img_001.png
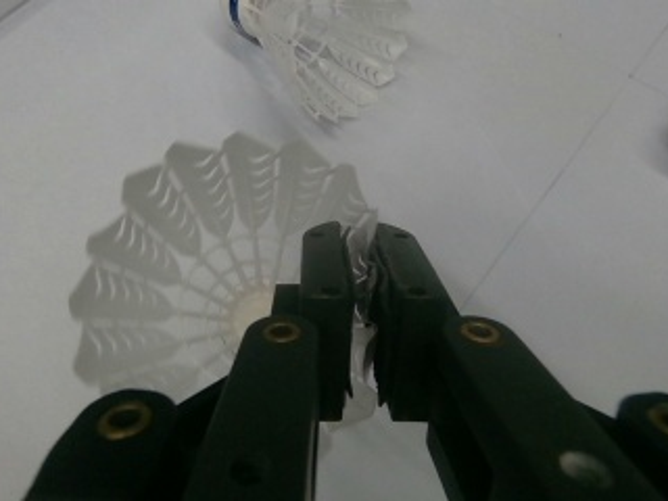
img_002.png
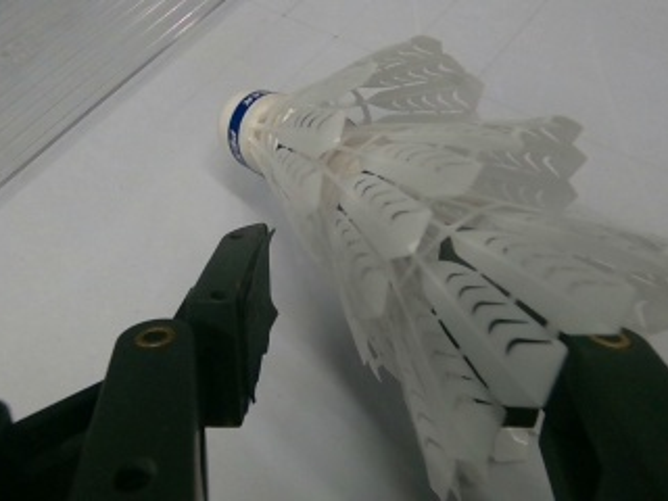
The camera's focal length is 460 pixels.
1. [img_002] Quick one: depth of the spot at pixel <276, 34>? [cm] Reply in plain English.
The distance from the camera to the spot at pixel <276, 34> comes out to 19.2 centimeters.
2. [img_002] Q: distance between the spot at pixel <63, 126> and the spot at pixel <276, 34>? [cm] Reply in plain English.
As the crow flies, the spot at pixel <63, 126> to the spot at pixel <276, 34> is 9.8 centimeters.
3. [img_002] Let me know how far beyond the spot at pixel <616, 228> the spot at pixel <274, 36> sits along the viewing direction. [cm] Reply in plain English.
Along the optical axis, the spot at pixel <274, 36> is offset behind the spot at pixel <616, 228> by 6.4 centimeters.
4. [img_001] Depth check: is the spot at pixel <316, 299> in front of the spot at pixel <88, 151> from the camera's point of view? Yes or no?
Yes.
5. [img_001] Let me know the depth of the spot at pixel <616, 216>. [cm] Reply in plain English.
The spot at pixel <616, 216> lies at roughly 17.4 centimeters from the camera.
